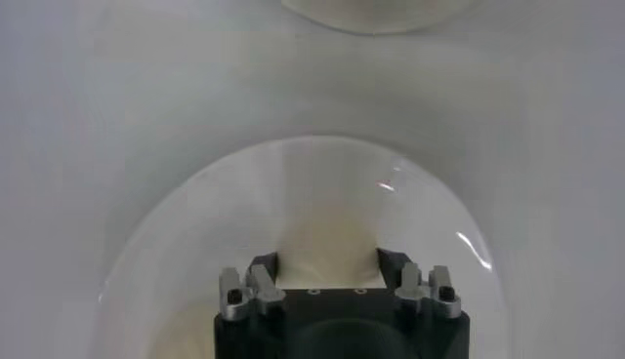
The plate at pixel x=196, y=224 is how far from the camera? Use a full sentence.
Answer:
Relative to the camera, the plate at pixel x=196, y=224 sits at a depth of 23.1 centimetres.
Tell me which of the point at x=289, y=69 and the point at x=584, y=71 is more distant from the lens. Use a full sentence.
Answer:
In this photo, of the point at x=289, y=69 and the point at x=584, y=71, the more distant one is the point at x=584, y=71.
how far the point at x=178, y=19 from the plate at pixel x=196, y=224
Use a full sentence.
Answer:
distance from the point at x=178, y=19 to the plate at pixel x=196, y=224 is roughly 15.6 centimetres
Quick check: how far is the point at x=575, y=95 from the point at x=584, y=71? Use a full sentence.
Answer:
In the real scene, the point at x=575, y=95 and the point at x=584, y=71 are separated by 2.6 centimetres, point to point.
